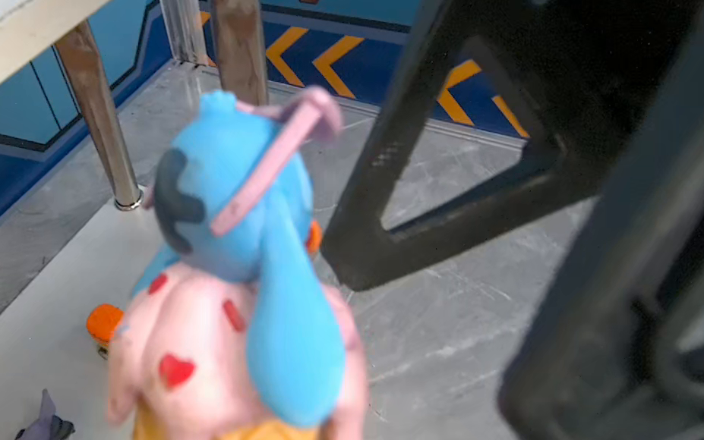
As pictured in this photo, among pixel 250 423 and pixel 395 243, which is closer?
pixel 250 423

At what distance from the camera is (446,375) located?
0.458 meters

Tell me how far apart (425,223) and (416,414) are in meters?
0.334

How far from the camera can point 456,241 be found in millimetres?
136

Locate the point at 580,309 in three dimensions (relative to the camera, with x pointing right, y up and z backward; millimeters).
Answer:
(21, -8, -56)

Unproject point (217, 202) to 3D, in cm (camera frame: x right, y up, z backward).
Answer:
(-1.7, 0.2, -6.2)

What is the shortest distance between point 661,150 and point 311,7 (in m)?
0.716

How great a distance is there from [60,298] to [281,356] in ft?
1.389

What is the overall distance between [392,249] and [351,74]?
0.666 m

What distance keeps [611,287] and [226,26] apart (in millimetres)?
272

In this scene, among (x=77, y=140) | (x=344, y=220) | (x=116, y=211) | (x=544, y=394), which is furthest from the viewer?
(x=77, y=140)

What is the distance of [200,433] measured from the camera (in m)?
0.058

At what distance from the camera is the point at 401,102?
126 millimetres

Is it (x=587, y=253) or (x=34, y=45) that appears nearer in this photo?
(x=587, y=253)

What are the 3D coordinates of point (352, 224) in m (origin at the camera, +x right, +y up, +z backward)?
(-0.001, -0.001, -0.126)

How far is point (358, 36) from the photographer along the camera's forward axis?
0.718 meters

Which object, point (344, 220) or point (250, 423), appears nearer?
point (250, 423)

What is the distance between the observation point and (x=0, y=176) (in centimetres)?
55.8

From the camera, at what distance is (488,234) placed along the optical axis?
0.139 metres

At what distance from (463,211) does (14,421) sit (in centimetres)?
36.3

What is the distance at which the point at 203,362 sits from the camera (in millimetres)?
58

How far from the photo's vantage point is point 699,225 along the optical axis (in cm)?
5.7

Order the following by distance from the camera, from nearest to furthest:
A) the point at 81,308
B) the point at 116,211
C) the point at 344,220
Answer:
the point at 344,220
the point at 81,308
the point at 116,211
